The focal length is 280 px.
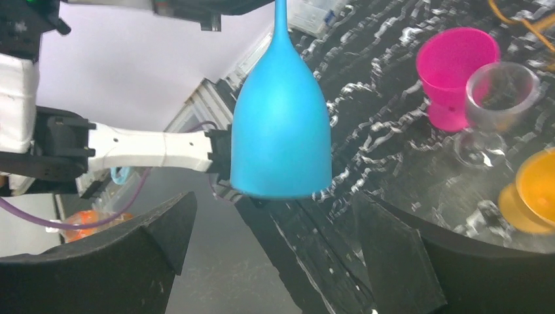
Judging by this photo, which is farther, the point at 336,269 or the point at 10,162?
the point at 336,269

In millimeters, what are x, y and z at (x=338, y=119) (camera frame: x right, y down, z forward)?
(124, -83, 580)

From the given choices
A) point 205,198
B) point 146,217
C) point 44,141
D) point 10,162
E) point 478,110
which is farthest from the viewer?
point 205,198

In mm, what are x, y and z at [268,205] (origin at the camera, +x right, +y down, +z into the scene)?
(-20, 99, 613)

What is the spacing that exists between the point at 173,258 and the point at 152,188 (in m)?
0.77

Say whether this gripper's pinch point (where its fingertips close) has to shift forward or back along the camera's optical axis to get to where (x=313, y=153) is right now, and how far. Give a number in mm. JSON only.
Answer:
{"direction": "forward", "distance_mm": 49}

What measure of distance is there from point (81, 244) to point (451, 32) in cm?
42.5

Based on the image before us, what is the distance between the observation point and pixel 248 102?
0.20 meters

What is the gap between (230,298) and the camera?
601 millimetres

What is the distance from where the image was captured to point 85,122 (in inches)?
16.29

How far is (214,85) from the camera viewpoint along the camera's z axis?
805mm

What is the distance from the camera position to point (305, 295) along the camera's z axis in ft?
1.72

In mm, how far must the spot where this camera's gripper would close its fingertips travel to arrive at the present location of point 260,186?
50

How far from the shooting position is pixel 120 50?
634 millimetres

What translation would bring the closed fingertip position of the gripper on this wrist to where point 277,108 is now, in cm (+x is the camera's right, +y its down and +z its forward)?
(0.2, -5.3, 4.2)

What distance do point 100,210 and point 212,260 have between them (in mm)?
510

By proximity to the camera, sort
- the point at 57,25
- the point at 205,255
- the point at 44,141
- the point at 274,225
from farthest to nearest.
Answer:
the point at 205,255
the point at 274,225
the point at 44,141
the point at 57,25

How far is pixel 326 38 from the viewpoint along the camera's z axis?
64.4cm

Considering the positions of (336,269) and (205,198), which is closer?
(336,269)

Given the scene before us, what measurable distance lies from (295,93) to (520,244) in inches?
16.52

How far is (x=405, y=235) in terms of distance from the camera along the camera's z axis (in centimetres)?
8.9

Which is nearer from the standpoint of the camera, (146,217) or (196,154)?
(146,217)

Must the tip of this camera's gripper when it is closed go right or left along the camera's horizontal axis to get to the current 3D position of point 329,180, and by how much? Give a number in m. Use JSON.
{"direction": "right", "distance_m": 0.042}

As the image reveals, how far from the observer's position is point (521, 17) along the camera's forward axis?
461 millimetres

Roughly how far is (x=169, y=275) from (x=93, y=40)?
2.171 ft

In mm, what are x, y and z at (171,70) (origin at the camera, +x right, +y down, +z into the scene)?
(-278, -231, 734)

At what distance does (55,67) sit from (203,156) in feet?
1.29
